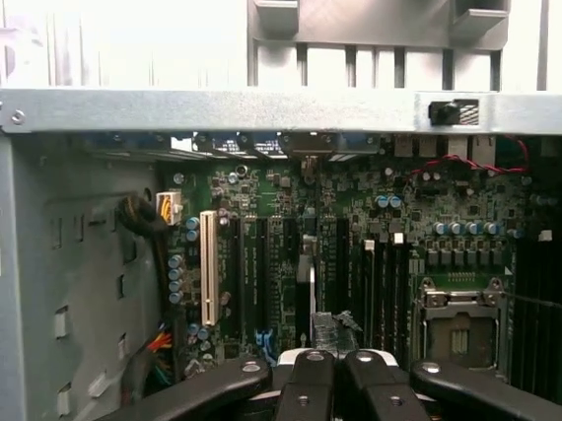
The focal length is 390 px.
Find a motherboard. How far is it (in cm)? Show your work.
Position in the image: (395, 241)
Edges: (168, 260), (513, 252)
Apparent size = sqrt((513 - 168)^2 + (260 - 252)^2) = 345 px
Physical size ≈ 27.0 cm
Distance = focal length * physical size / apparent size = 390 * 27.0 / 345 = 30.5 cm
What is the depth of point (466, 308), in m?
0.305
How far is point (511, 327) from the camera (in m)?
0.312
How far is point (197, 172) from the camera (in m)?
0.297
